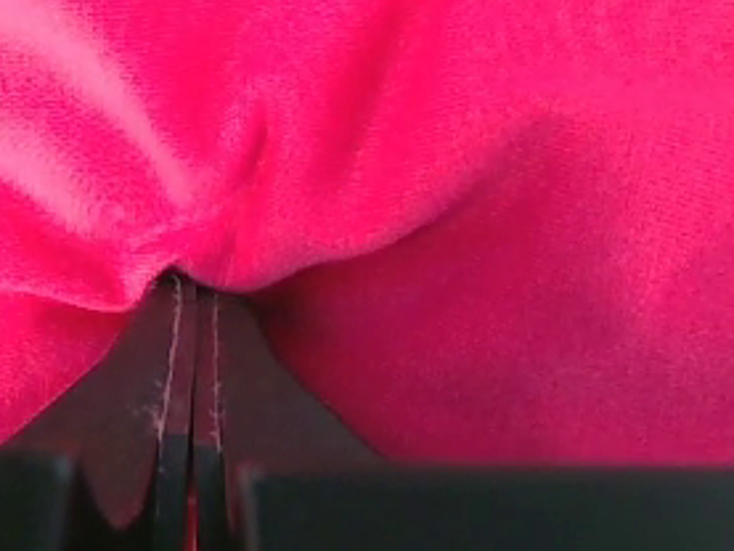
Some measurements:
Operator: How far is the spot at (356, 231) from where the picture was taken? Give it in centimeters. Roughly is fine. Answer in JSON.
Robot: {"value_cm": 12}
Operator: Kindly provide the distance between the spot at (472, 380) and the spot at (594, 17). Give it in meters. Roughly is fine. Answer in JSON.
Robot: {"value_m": 0.04}
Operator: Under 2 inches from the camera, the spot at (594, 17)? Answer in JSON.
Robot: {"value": false}
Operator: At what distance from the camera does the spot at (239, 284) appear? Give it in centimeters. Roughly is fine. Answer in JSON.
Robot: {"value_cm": 13}
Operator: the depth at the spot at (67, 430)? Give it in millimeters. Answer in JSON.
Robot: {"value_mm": 89}
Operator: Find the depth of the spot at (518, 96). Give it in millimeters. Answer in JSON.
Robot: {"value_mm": 114}
